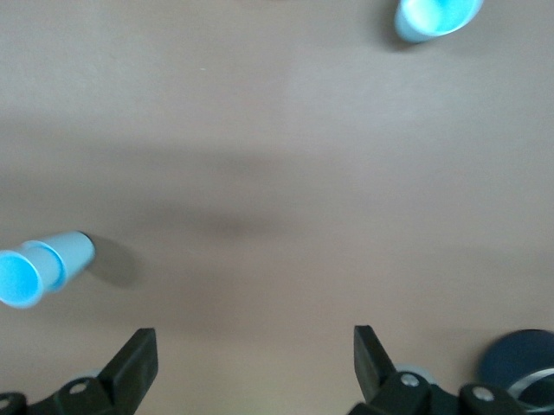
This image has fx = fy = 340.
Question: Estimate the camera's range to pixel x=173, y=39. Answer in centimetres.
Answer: 46.6

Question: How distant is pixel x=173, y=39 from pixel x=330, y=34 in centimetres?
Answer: 21.7

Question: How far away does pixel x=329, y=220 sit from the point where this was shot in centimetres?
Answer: 50.7

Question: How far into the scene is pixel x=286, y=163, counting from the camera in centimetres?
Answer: 49.3

